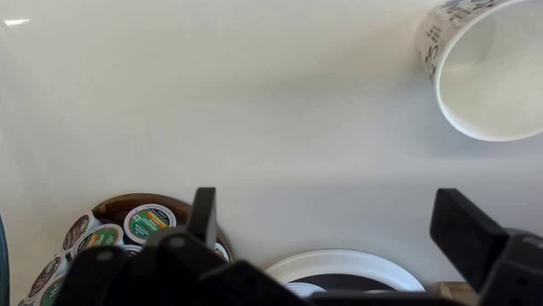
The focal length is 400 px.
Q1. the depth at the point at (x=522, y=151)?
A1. 39.2 cm

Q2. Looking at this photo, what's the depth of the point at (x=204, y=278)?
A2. 9.2 cm

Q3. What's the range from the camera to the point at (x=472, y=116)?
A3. 28.6 cm

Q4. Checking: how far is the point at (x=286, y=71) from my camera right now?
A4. 37.1 cm

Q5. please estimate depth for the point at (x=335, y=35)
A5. 35.4 cm

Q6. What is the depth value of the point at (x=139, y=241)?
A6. 33.8 cm

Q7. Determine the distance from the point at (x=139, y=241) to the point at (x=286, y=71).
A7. 19.8 cm

